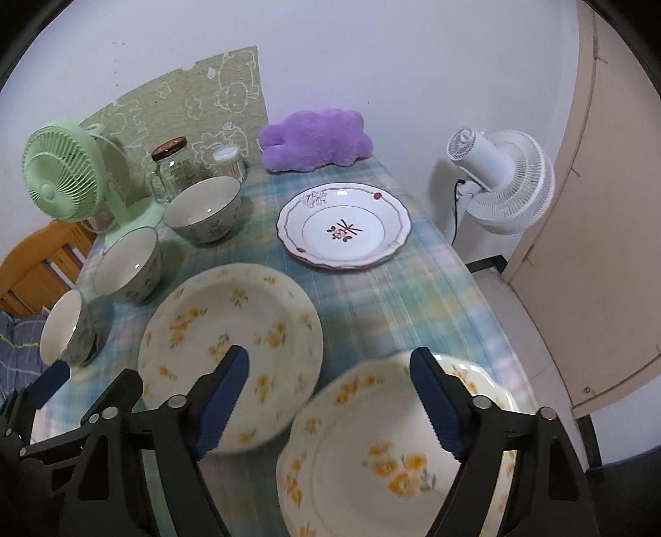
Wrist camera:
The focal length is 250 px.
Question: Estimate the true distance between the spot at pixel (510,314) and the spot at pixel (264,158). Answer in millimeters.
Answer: 1240

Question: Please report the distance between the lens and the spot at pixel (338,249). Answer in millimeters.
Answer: 326

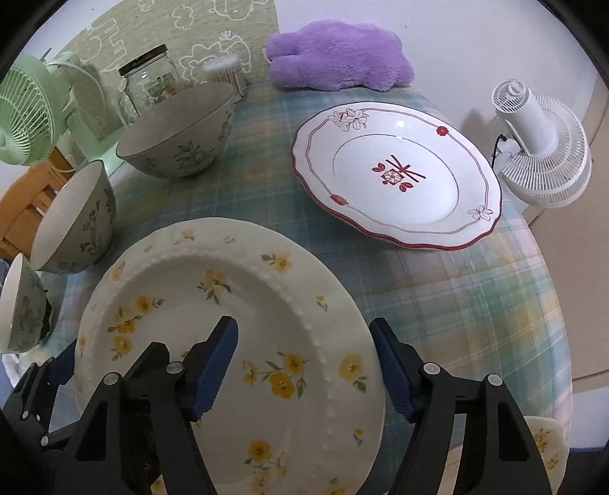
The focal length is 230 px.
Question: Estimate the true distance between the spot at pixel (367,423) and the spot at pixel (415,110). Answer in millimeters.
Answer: 266

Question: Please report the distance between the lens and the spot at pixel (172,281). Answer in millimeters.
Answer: 134

